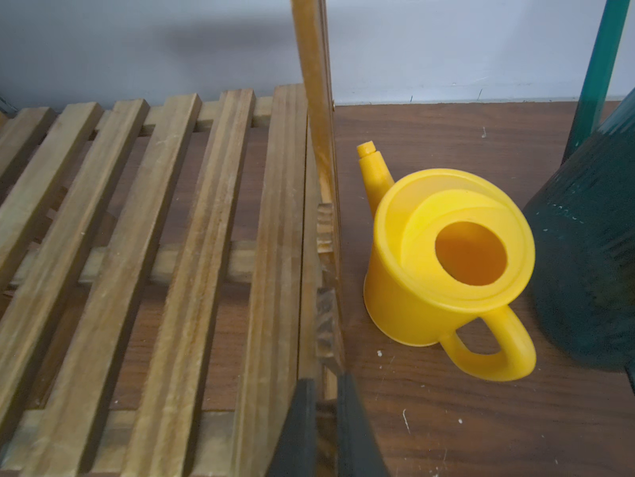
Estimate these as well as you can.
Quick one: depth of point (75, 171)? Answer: 18 cm
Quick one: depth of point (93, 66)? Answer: 41 cm
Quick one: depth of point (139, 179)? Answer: 16 cm
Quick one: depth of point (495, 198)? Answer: 17 cm
